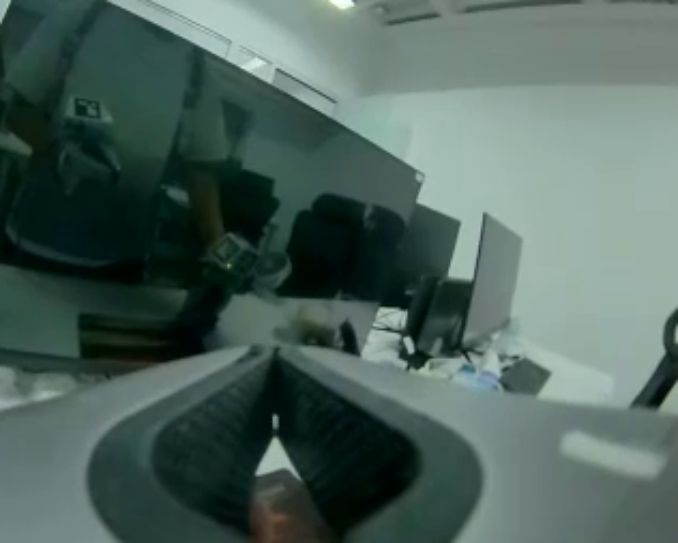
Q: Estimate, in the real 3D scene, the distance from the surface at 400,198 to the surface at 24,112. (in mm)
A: 531 mm.
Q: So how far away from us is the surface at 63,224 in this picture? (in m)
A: 0.221 m.
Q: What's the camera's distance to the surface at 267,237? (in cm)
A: 38.6 cm.
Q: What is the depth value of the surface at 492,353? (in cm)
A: 94.5 cm.
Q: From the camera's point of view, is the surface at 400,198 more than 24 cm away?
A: Yes.
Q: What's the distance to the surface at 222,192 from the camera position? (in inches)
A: 12.6 in.
